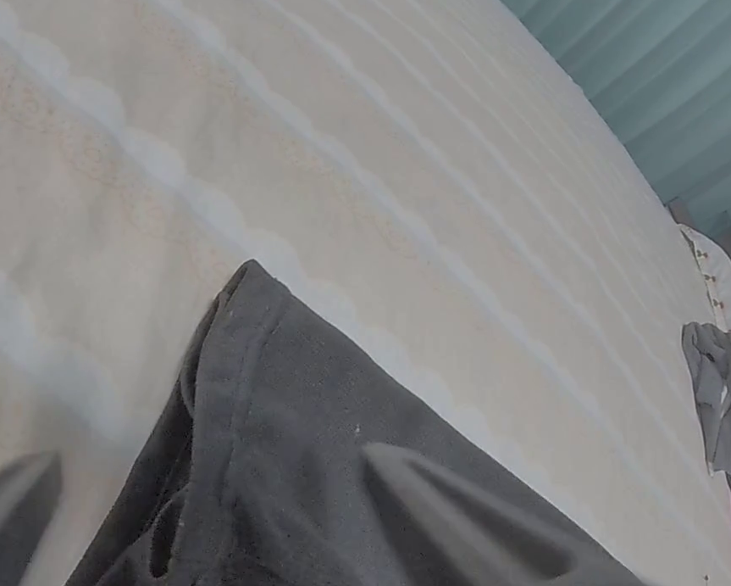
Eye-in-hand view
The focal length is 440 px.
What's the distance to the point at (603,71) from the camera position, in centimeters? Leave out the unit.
132.6

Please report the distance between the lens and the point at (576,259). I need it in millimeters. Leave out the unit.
389

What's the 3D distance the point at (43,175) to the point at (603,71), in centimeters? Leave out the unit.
165.6

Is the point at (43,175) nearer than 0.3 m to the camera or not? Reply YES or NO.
YES

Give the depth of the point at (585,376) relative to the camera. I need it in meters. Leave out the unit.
0.313

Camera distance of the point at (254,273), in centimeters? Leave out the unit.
14.3

